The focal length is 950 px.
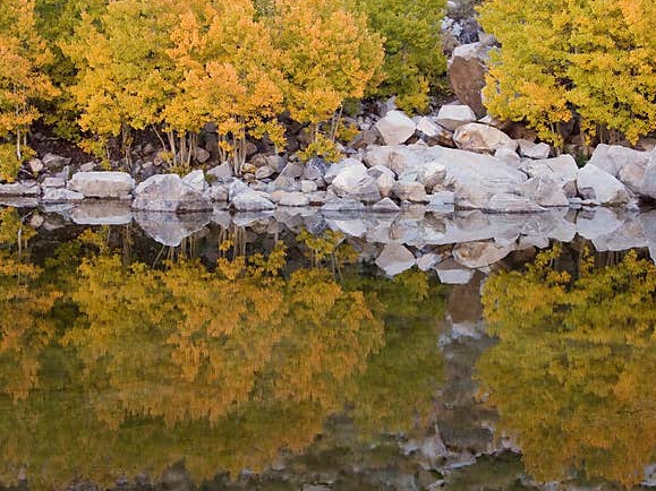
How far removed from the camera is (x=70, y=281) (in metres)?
19.4

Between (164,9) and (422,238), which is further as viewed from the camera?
(164,9)

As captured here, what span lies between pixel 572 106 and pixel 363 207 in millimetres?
11699

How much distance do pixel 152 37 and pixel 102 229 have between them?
12422 millimetres

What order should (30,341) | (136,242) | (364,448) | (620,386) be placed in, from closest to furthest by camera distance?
1. (364,448)
2. (620,386)
3. (30,341)
4. (136,242)

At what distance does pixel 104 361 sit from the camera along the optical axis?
12.6 metres

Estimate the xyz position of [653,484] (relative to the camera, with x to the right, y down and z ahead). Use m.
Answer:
(2.83, 2.09, 8.23)

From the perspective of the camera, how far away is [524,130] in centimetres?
4167

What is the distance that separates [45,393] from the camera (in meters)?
11.1

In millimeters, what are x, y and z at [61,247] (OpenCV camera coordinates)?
(-6968, 42, 25044)

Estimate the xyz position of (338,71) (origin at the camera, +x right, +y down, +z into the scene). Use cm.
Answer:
(43, -737, 4011)

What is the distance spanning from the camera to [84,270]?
2090cm

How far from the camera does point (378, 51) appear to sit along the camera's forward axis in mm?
41572

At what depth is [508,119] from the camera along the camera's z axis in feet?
135

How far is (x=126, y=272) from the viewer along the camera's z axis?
20.7 metres

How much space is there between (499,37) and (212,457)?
34.3 m

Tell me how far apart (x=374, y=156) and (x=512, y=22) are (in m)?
8.41

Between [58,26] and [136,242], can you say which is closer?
[136,242]

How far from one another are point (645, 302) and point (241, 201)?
21996mm

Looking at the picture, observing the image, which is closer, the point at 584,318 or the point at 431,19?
the point at 584,318

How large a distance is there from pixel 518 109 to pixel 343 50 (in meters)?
7.72

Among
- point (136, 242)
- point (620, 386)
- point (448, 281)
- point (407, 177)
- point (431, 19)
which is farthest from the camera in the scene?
point (431, 19)

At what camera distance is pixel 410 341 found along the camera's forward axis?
13.8 meters
